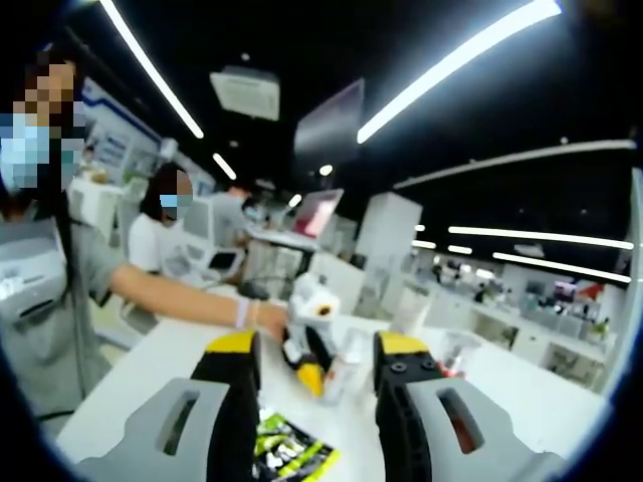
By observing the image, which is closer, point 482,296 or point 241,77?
point 241,77

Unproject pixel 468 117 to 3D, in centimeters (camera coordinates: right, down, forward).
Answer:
(183.8, -150.6, 180.9)

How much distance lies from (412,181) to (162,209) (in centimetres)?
424.3

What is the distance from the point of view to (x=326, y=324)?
355mm

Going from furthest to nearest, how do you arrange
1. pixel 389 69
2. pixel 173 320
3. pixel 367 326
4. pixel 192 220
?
pixel 389 69, pixel 192 220, pixel 367 326, pixel 173 320

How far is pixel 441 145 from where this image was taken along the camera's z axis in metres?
2.60

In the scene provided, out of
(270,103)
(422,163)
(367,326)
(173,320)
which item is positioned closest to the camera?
(173,320)

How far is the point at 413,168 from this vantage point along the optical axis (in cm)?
362.6

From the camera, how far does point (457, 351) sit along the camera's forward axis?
5.98 inches

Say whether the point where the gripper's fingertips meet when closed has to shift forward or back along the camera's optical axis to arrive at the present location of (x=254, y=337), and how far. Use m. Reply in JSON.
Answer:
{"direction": "back", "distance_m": 0.030}

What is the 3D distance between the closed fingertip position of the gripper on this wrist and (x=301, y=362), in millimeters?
198

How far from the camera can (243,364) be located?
0.241 feet

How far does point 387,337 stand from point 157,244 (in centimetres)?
96.6

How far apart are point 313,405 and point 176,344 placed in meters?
0.22

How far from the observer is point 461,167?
8.742 ft

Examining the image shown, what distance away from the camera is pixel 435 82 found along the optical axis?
1269 millimetres

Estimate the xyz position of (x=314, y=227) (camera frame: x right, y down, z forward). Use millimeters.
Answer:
(-15, -55, 876)

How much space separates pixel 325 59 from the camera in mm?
1752

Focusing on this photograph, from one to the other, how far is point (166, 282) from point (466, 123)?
309.9cm

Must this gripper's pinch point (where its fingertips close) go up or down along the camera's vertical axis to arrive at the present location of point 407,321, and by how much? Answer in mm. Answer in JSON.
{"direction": "down", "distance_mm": 48}

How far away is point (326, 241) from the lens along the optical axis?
17.832 ft

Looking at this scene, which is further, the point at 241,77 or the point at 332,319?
the point at 241,77

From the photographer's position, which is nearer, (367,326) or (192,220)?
(367,326)

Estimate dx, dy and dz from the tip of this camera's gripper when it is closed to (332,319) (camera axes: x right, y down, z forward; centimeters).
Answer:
(1.2, 8.2, 22.7)

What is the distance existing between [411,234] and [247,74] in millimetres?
4513

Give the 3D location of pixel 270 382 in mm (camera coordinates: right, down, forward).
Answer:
(-69, 205, 256)

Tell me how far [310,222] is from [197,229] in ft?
2.96
